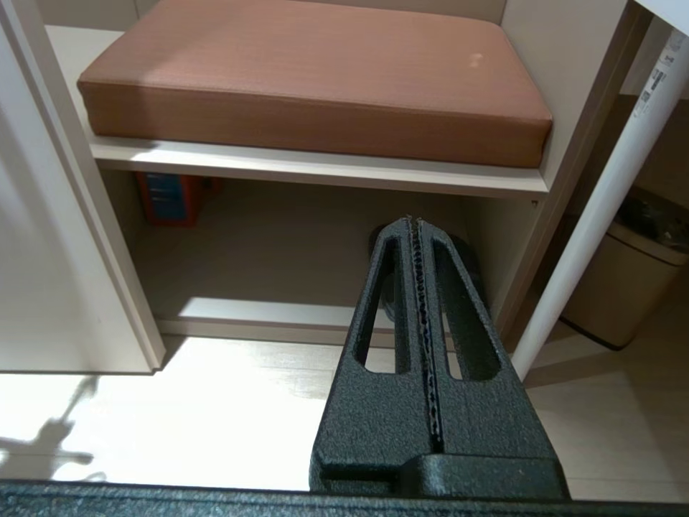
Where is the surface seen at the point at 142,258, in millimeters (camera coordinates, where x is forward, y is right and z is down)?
(1034, -440, -1)

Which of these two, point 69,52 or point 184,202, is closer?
point 69,52

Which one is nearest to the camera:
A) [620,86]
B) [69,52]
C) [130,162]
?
[620,86]

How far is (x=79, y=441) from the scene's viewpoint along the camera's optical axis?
31.69 inches

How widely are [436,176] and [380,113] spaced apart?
0.394 ft

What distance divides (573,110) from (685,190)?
37.73 inches

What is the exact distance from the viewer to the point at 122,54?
698 mm

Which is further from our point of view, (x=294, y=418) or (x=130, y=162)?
(x=294, y=418)

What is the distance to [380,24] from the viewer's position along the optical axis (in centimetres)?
86.0

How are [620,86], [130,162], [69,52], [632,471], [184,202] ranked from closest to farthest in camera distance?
[620,86] → [130,162] → [632,471] → [69,52] → [184,202]

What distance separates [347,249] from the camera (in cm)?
107.5

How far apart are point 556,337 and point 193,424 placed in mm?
758

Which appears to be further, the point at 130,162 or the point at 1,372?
the point at 1,372

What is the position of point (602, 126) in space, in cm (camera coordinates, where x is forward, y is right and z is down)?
(58.9, 33.7, -17.3)

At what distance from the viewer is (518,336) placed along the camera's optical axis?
936mm

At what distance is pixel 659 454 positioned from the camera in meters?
0.818

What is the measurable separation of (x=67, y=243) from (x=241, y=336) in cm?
39.1

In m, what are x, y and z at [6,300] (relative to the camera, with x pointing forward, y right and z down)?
(0.750, -0.531, 0.066)

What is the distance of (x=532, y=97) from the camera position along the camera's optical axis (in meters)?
0.689

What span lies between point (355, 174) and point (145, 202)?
0.610 metres

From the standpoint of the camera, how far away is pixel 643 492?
0.762 meters

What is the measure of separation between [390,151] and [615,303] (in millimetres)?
575

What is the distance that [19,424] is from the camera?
82.0cm
